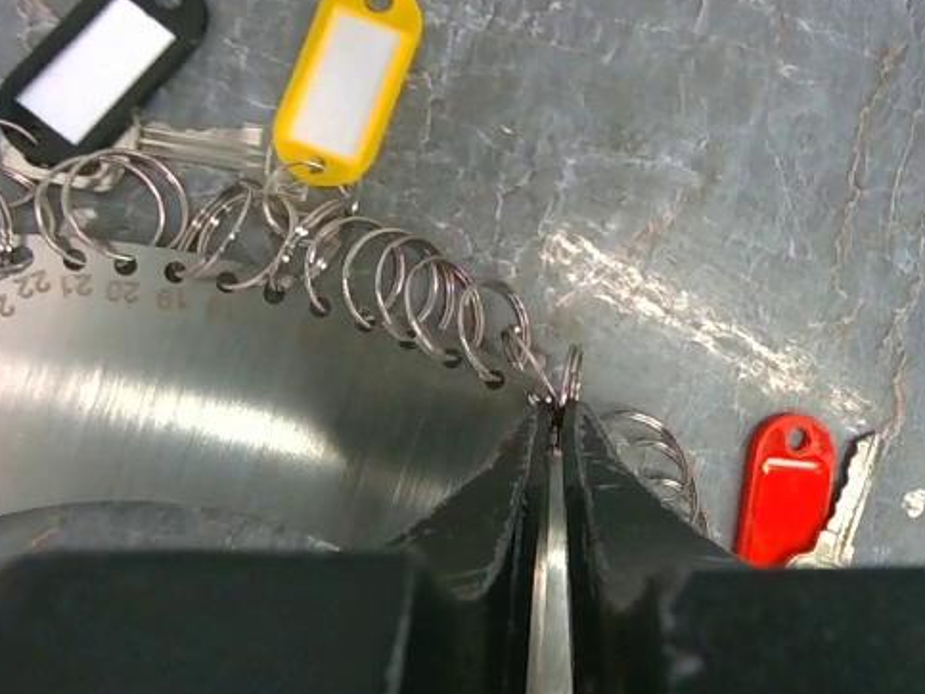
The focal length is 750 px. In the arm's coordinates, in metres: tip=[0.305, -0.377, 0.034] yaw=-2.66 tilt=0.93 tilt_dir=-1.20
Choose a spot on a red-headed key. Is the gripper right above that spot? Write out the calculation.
Red-headed key: at (789, 466)
Going straight down, the gripper lands at: (544, 414)
Error right in the image: about 0.060 m
Error up in the image: about -0.013 m
Image right, in the arm's axes = (cos(yaw), sin(yaw)) = (cos(-2.66), sin(-2.66)) = (-0.886, -0.463)
Image up, in the arm's axes = (-sin(yaw), cos(yaw)) = (0.463, -0.886)
Move = error right * image right + error up * image up = 0.060 * (-0.886, -0.463) + (-0.013) * (0.463, -0.886) = (-0.059, -0.016) m
Target = tip + move = (0.305, -0.377) + (-0.059, -0.016) = (0.246, -0.393) m
Length of the move = sqrt((-0.059)^2 + (-0.016)^2) = 0.061 m
Lined up (within 0.02 m)? 0.061 >= 0.02, so no
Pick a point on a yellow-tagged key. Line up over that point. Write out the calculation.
Yellow-tagged key: at (359, 46)
Going straight down, the gripper lands at: (544, 414)
Error right in the image: about -0.041 m
Error up in the image: about 0.080 m
Image right, in the arm's axes = (cos(yaw), sin(yaw)) = (cos(-2.66), sin(-2.66)) = (-0.886, -0.463)
Image up, in the arm's axes = (-sin(yaw), cos(yaw)) = (0.463, -0.886)
Move = error right * image right + error up * image up = -0.041 * (-0.886, -0.463) + 0.080 * (0.463, -0.886) = (0.073, -0.052) m
Target = tip + move = (0.305, -0.377) + (0.073, -0.052) = (0.378, -0.429) m
Length of the move = sqrt(0.073^2 + (-0.052)^2) = 0.090 m
Already lined up (within 0.02 m)? 0.090 >= 0.02, so no
